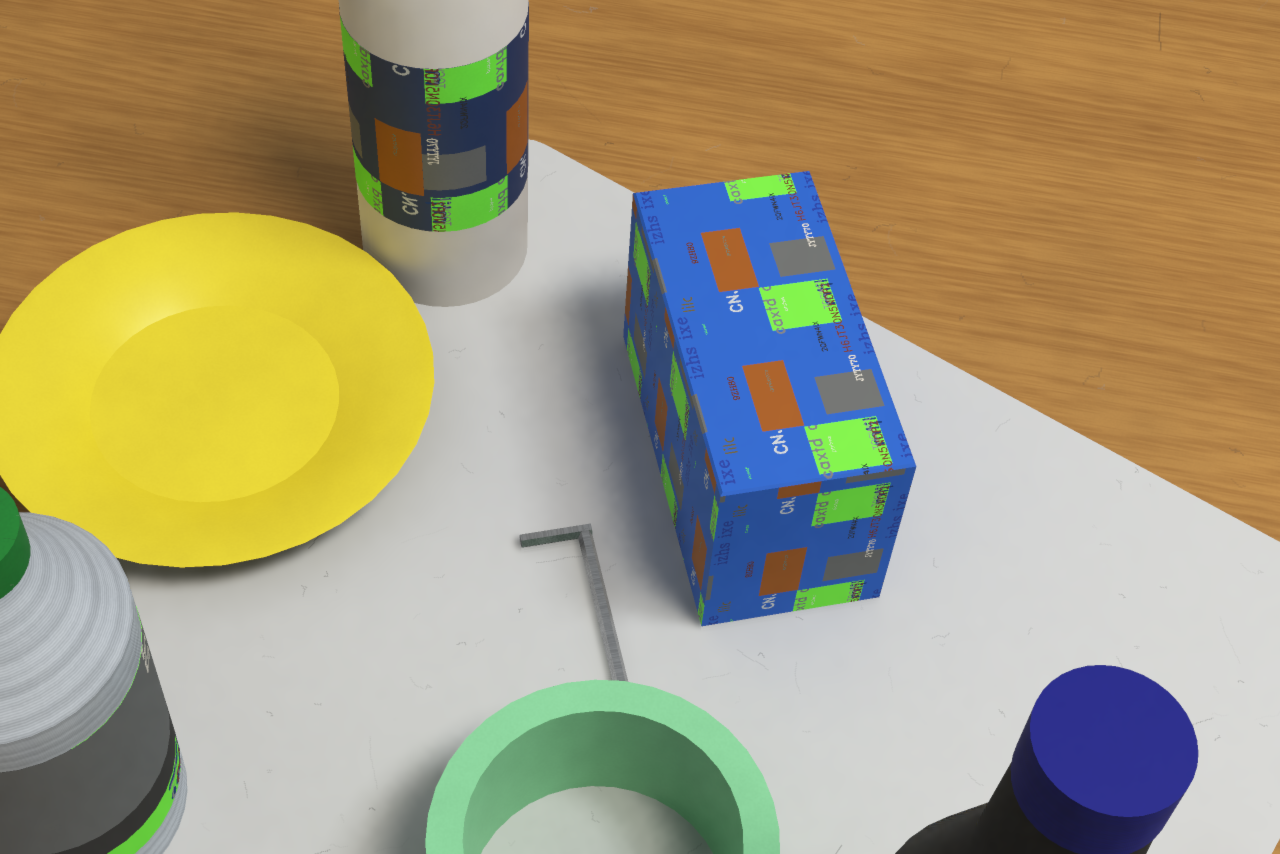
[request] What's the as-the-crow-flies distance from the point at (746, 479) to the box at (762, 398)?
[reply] 30 millimetres
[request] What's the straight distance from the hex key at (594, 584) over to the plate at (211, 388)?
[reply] 151 millimetres
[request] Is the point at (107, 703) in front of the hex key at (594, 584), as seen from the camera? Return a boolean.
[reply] True
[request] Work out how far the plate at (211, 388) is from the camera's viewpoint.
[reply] 665 millimetres
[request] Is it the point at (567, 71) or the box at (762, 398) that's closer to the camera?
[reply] The box at (762, 398)
